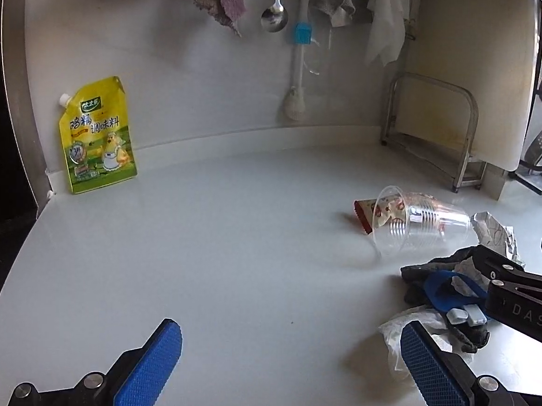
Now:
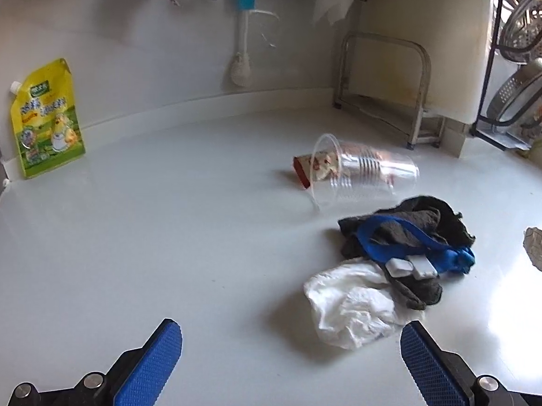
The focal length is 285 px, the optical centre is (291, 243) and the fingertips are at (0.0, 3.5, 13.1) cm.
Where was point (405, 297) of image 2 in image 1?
[460, 342]
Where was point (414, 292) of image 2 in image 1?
[469, 337]
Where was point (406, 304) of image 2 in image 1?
[461, 348]
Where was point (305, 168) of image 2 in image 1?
[367, 213]
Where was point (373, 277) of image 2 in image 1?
[435, 324]
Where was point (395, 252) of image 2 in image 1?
[455, 303]
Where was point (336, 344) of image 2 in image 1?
[406, 383]
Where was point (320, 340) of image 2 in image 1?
[394, 380]
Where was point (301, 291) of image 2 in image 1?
[379, 337]
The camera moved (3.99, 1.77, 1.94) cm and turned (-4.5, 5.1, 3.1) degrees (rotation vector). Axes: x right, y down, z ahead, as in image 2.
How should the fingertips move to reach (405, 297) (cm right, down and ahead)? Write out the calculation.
Same point in image 1: (460, 342)
Lens distortion: too large to triangulate
Depth by eye ≈ 17.7 cm
Right of the camera ≈ 7.6 cm
Down from the camera ≈ 3.6 cm
From the fingertips = (right, down, depth) - fingertips = (7.6, 3.6, 17.7) - (0.0, 3.5, 13.1) = (7.6, 0.1, 4.6) cm
Between the fingers? no
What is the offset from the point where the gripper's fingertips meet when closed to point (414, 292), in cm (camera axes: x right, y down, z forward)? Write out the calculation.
Same point in image 1: (469, 337)
Lens distortion: too large to triangulate
Depth by eye ≈ 17.9 cm
Right of the camera ≈ 8.4 cm
Down from the camera ≈ 3.3 cm
From the fingertips = (right, down, depth) - fingertips = (8.4, 3.3, 17.9) - (0.0, 3.5, 13.1) = (8.4, -0.2, 4.8) cm
Between the fingers? no
